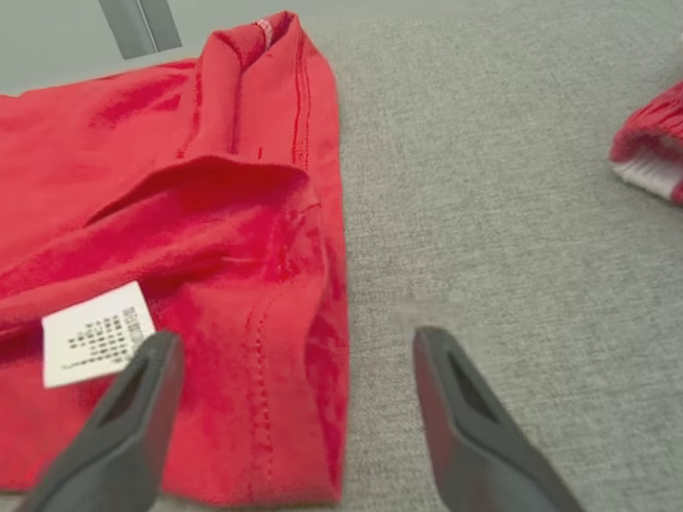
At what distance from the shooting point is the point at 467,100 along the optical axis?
23.9cm

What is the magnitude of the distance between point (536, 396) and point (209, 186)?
0.108 metres

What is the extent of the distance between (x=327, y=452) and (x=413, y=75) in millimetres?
184

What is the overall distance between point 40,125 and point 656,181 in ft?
0.836

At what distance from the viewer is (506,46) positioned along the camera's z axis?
0.272 metres

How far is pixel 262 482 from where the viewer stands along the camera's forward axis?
12.6 cm

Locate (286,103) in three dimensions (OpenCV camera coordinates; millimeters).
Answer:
(-24, -65, 252)

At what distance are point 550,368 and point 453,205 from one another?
0.214 ft

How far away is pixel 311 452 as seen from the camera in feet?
0.415

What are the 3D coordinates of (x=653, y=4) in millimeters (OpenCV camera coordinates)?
(141, -114, 288)

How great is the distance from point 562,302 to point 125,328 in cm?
11.2

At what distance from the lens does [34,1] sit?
0.619 m

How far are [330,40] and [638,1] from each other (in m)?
0.145

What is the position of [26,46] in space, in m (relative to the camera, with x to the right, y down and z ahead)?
(-0.361, -0.242, 0.647)

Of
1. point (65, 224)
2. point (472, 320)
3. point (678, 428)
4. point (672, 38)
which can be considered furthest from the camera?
point (672, 38)

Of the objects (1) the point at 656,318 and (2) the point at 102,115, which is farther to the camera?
(2) the point at 102,115

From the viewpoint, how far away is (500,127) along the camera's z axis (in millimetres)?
221

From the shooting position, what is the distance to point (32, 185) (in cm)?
23.5

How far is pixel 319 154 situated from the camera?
218 millimetres

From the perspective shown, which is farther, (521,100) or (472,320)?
(521,100)

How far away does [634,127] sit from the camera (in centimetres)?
17.6

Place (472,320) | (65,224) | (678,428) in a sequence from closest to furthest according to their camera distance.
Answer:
(678,428), (472,320), (65,224)

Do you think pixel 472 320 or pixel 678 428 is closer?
pixel 678 428
